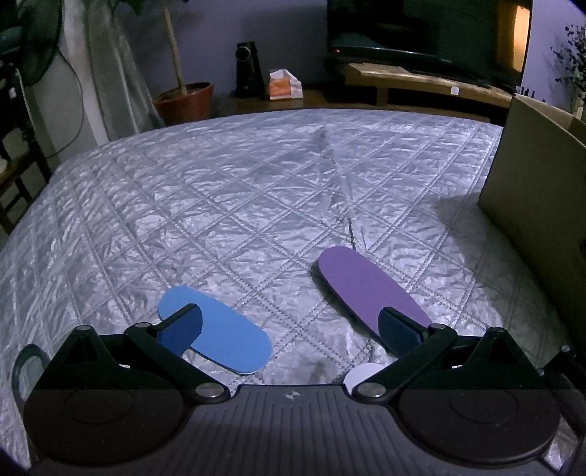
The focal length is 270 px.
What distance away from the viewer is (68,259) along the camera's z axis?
27.2 cm

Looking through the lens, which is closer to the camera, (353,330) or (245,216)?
(353,330)

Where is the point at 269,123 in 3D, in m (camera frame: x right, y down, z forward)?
(-0.043, -0.233, 0.480)

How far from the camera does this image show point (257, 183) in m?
0.345

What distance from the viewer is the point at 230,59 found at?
107.2cm

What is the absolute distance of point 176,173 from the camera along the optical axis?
1.250ft

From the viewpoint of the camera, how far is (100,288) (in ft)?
0.790

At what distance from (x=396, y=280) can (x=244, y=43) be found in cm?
112.8

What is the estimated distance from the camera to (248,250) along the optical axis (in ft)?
0.873

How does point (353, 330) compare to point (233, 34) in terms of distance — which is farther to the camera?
point (233, 34)

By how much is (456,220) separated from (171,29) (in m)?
1.069

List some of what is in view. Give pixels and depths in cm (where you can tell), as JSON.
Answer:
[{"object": "potted plant", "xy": [185, 99], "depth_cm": 83.6}, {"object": "quilted silver bedcover", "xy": [227, 205], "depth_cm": 31.8}, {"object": "cardboard box", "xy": [542, 205]}, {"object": "speaker", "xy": [249, 69], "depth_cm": 95.6}, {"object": "tissue box", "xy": [286, 85], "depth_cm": 94.3}, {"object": "TV", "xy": [421, 29], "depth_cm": 75.8}]

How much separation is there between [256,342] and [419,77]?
1.084 metres

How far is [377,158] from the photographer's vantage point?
375 millimetres

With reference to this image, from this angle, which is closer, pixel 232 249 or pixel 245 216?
pixel 232 249

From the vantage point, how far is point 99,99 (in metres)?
0.818

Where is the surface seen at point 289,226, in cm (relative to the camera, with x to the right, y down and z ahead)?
(-0.3, -2.1, 28.7)

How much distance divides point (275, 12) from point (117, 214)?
47.70 inches
